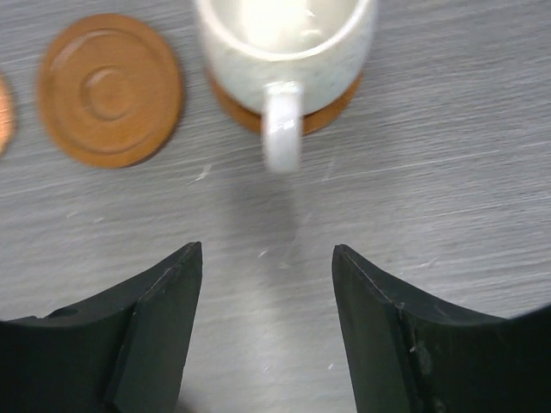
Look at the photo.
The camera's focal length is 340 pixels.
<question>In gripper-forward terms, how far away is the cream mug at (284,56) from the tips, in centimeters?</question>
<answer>6.3 centimeters</answer>
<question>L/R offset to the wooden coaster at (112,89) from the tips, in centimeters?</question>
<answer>Left 11.3 centimeters</answer>
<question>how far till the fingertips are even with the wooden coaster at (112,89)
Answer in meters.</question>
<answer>0.141 meters</answer>
